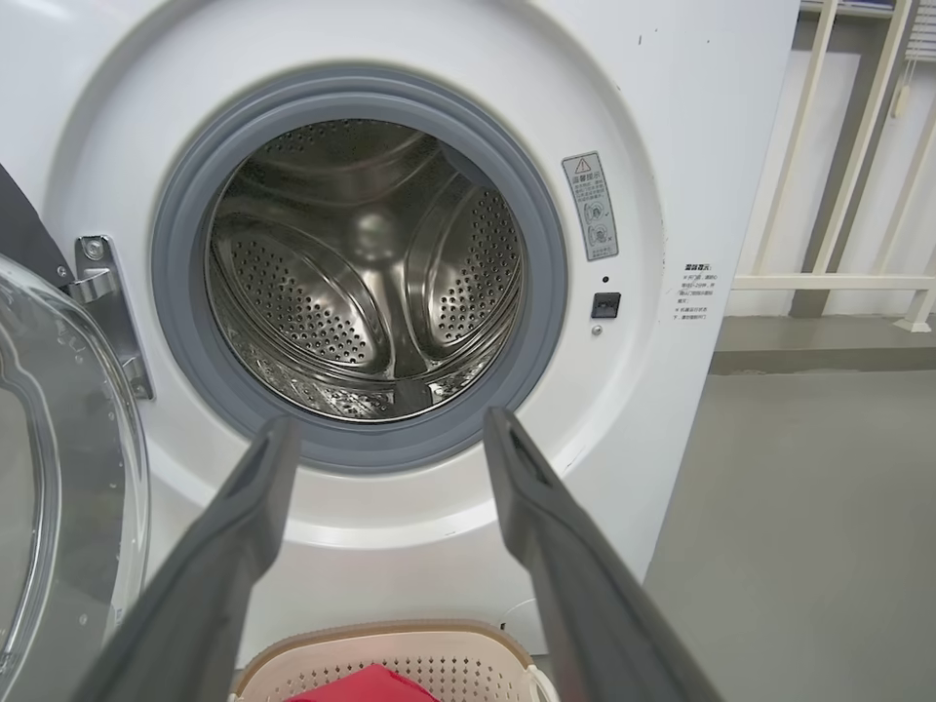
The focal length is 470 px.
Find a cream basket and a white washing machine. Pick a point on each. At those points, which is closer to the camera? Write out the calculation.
Cream basket: pixel (386, 653), depth ≈ 45.7 cm
White washing machine: pixel (708, 146), depth ≈ 31.7 cm
Comparison: 31.7 < 45.7
Closer to the camera: white washing machine
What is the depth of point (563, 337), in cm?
39.3
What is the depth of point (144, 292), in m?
0.358
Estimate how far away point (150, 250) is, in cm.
34.5
